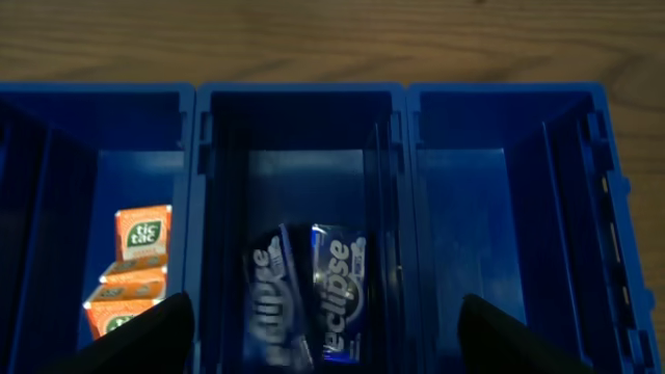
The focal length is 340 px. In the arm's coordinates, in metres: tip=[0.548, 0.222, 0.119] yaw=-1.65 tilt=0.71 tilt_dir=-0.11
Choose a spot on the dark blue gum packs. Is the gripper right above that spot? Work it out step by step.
Dark blue gum packs: at (338, 274)
Where the gripper would land: (326, 279)
Gap right in the image ≈ 0.007 m
Gap up in the image ≈ 0.004 m
Image right, in the arm's axes = (cos(yaw), sin(yaw)) = (cos(-1.65), sin(-1.65)) = (-0.079, -0.997)
Image up, in the arm's axes = (-sin(yaw), cos(yaw)) = (0.997, -0.079)
Move = gap right × image right + gap up × image up = 0.007 × (-0.079, -0.997) + 0.004 × (0.997, -0.079) = (0.003, -0.007) m
New position = tip + move = (0.548, 0.222) + (0.003, -0.007) = (0.551, 0.215) m
Length of the move = √(0.003² + (-0.007)²) = 0.008 m
Lined up (within 0.02 m)? 0.008 < 0.02, so yes
